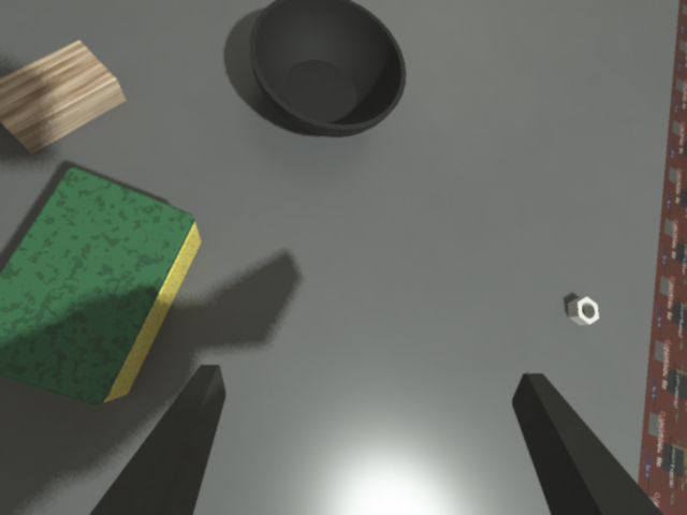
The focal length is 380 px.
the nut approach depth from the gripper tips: 130mm
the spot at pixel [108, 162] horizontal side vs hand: left
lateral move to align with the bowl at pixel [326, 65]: left 21mm
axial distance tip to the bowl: 212mm
